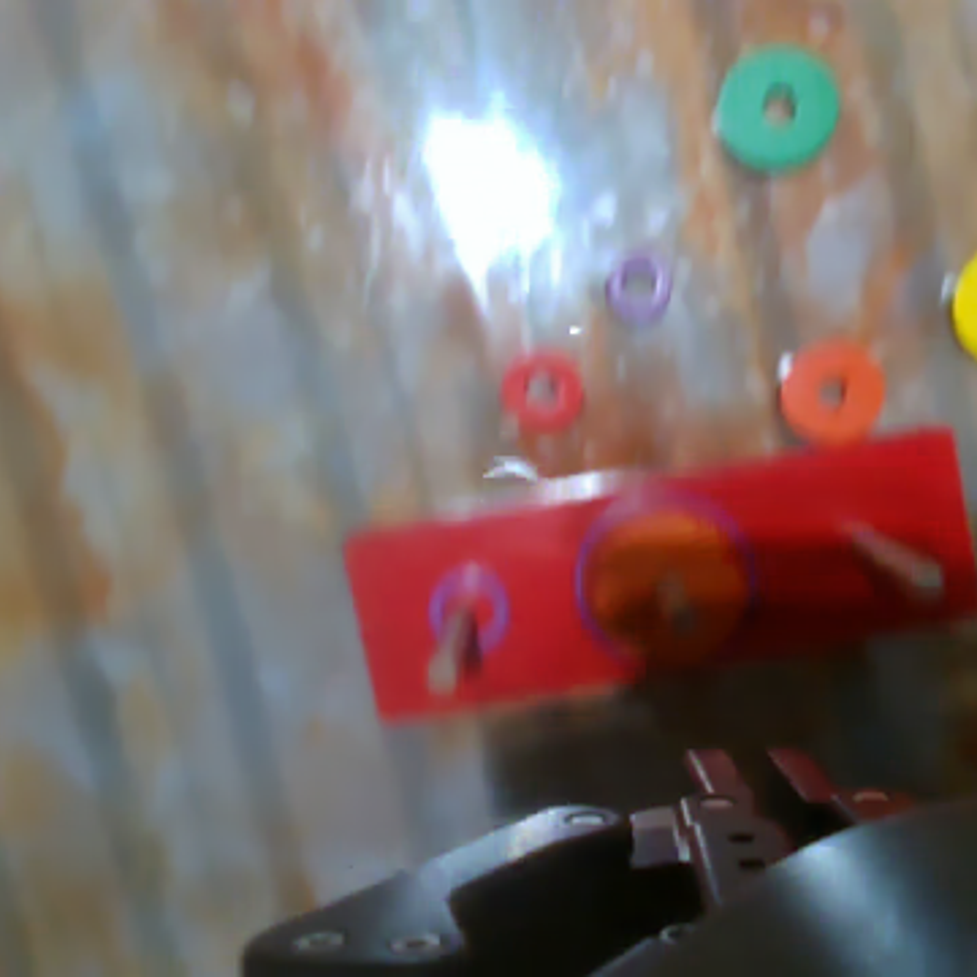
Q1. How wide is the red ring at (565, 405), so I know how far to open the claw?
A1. 2.4 cm

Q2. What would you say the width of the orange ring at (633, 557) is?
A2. 4.7 cm

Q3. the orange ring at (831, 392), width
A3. 2.9 cm

